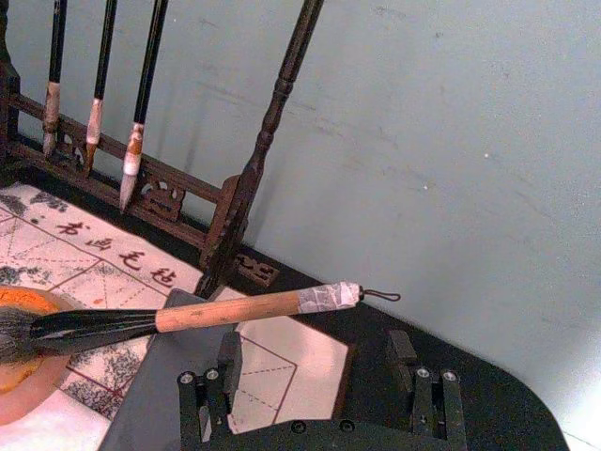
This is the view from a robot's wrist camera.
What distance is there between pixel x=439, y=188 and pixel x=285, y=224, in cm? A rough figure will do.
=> I get 18 centimetres.
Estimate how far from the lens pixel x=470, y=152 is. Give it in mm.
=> I'd say 362 millimetres.
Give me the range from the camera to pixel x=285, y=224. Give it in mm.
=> Approximately 446 millimetres.
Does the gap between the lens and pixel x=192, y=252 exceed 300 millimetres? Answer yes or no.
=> yes
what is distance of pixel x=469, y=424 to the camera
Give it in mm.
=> Its depth is about 331 millimetres.
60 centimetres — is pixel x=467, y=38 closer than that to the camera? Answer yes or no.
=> yes
